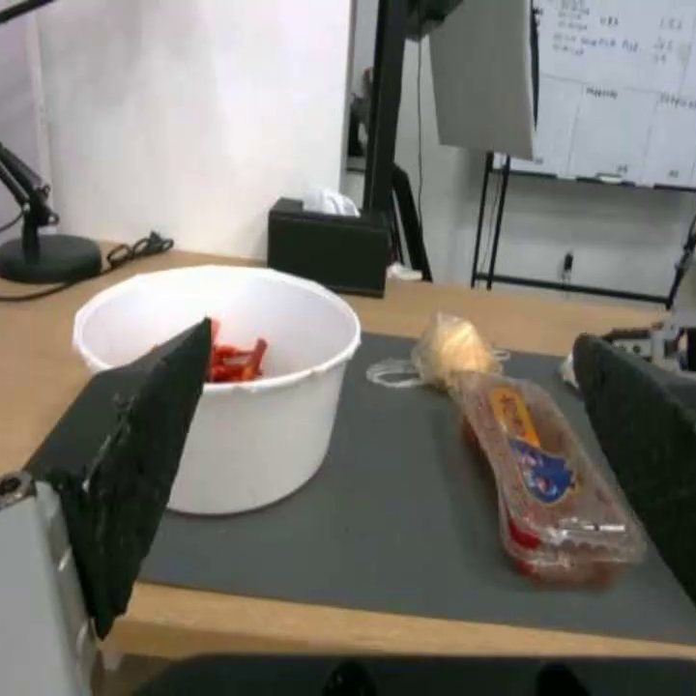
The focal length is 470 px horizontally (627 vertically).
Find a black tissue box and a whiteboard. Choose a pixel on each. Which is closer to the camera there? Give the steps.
Black tissue box: pixel (340, 252), depth ≈ 76.4 cm
Whiteboard: pixel (659, 88), depth ≈ 273.4 cm
Depths: 76.4 < 273.4
Closer: black tissue box
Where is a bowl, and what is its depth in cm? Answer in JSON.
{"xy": [256, 446], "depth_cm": 33.1}
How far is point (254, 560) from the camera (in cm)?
32.7
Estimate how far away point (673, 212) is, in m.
3.083
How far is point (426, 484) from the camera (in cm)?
40.9
